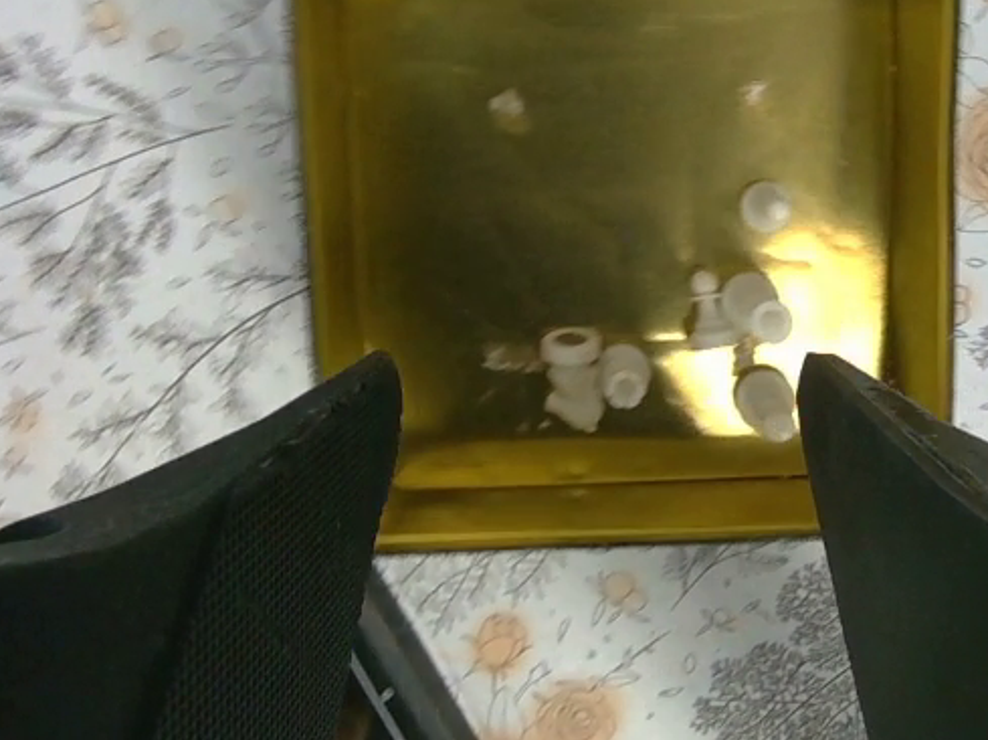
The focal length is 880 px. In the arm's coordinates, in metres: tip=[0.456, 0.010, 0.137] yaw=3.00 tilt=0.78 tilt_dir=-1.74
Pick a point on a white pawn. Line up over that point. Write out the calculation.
White pawn: at (714, 334)
Spot straight below the gripper: (598, 289)
Error right in the image ≈ 0.036 m
Error up in the image ≈ -0.014 m
Image right, in the arm's axes = (cos(yaw), sin(yaw)) = (cos(3.00), sin(3.00)) = (-0.990, 0.141)
Image up, in the arm's axes = (-sin(yaw), cos(yaw)) = (-0.141, -0.990)
Move = error right × image right + error up × image up = 0.036 × (-0.990, 0.141) + (-0.014) × (-0.141, -0.990) = (-0.034, 0.019) m
Target = tip + move = (0.456, 0.010) + (-0.034, 0.019) = (0.422, 0.029) m
Length of the move = √((-0.034)² + 0.019²) = 0.039 m
Already lined up (within 0.02 m)? 0.039 ≥ 0.02, so no
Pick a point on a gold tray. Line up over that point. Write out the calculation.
Gold tray: at (576, 65)
Spot straight below the gripper: (598, 289)
Error right in the image ≈ -0.006 m
Error up in the image ≈ 0.070 m
Image right, in the arm's axes = (cos(yaw), sin(yaw)) = (cos(3.00), sin(3.00)) = (-0.990, 0.141)
Image up, in the arm's axes = (-sin(yaw), cos(yaw)) = (-0.141, -0.990)
Move = error right × image right + error up × image up = -0.006 × (-0.990, 0.141) + 0.070 × (-0.141, -0.990) = (-0.004, -0.070) m
Target = tip + move = (0.456, 0.010) + (-0.004, -0.070) = (0.452, -0.060) m
Length of the move = √((-0.004)² + (-0.070)²) = 0.070 m
Already lined up (within 0.02 m)? 0.070 ≥ 0.02, so no
